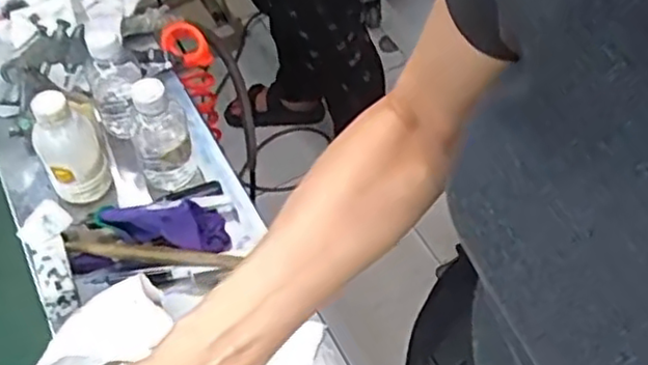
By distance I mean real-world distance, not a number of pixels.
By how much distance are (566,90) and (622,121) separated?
0.85 inches

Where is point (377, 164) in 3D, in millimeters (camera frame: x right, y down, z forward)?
(33, -11, 422)

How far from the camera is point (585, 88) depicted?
0.226 metres

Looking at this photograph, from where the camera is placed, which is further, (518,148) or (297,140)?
(297,140)

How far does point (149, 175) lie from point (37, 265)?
15.5cm

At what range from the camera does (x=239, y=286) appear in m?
0.402

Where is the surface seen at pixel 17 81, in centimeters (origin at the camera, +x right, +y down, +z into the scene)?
(-34.9, -11.5, 77.7)

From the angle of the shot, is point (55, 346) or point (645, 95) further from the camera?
point (55, 346)

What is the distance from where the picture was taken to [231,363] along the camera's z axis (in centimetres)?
38.9

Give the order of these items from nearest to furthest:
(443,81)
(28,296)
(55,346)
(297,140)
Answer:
1. (443,81)
2. (55,346)
3. (28,296)
4. (297,140)

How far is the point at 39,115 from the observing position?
0.647 meters

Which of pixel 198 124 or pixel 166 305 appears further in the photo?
pixel 198 124

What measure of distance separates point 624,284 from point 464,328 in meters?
0.195

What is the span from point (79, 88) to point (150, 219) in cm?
25.1

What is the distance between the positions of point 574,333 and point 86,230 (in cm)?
56.2

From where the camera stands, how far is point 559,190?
0.813 ft

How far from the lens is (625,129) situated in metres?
0.220

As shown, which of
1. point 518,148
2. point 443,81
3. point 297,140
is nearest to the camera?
point 518,148

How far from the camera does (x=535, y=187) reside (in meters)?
0.257

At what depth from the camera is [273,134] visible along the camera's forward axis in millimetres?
1869

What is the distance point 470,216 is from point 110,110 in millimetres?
590

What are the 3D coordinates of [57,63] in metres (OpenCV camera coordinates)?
(-0.300, -0.134, 0.772)

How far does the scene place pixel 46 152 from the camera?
671 mm
